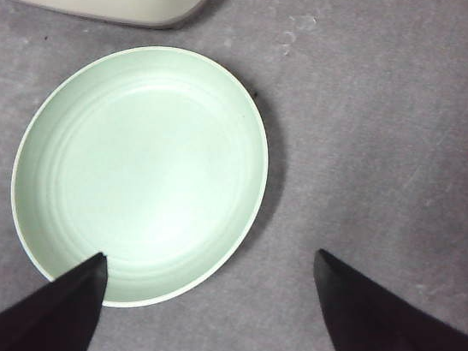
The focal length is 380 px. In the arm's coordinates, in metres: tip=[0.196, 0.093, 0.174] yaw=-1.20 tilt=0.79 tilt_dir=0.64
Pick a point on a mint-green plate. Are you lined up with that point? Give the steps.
Mint-green plate: at (141, 163)
Spot straight below the gripper: (269, 298)
Offset right in the picture ≈ -0.096 m
Offset up in the picture ≈ 0.103 m
Picture right, in the arm's axes = (cos(yaw), sin(yaw)) = (cos(-1.20), sin(-1.20)) = (0.362, -0.932)
Picture up, in the arm's axes = (-sin(yaw), cos(yaw)) = (0.932, 0.362)
Move = offset right × picture right + offset up × picture up = -0.096 × (0.362, -0.932) + 0.103 × (0.932, 0.362) = (0.061, 0.127) m
Goal = tip + move = (0.196, 0.093) + (0.061, 0.127) = (0.257, 0.220) m
Length of the move = √(0.061² + 0.127²) = 0.141 m
Lined up (within 0.02 m)? 0.141 ≥ 0.02, so no
